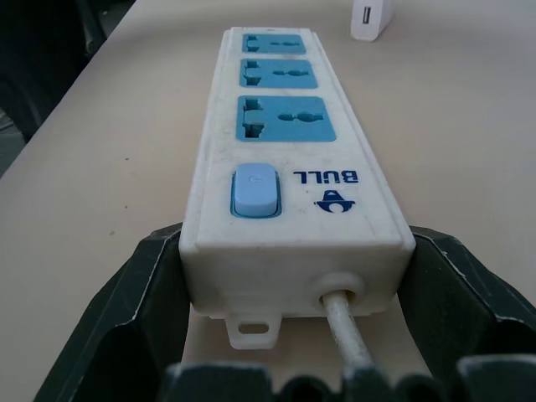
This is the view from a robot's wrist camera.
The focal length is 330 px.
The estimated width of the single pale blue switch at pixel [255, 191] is 1.2 centimeters.
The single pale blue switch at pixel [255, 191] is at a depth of 8.2 centimeters.
